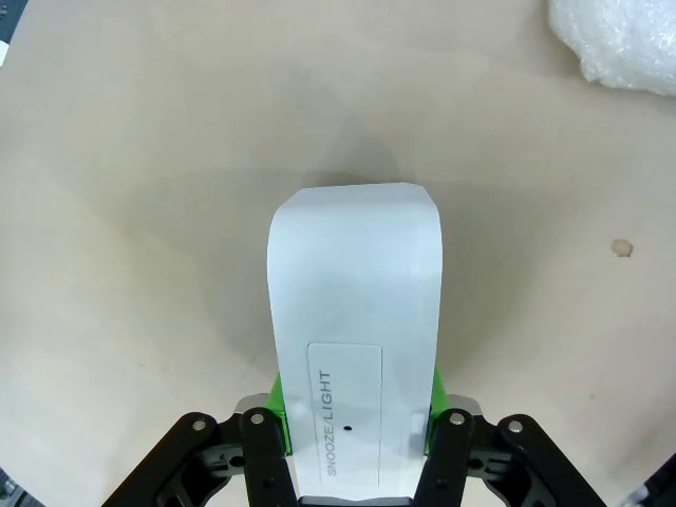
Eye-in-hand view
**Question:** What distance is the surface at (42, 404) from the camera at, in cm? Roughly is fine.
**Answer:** Maybe 23 cm.

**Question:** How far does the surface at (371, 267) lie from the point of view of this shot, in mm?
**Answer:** About 89 mm from the camera.

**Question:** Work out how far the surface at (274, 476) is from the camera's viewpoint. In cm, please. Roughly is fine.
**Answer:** 8 cm.

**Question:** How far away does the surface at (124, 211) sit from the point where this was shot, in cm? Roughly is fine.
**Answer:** Approximately 17 cm.

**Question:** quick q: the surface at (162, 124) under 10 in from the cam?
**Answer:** Yes.

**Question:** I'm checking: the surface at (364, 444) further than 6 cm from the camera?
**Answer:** Yes.

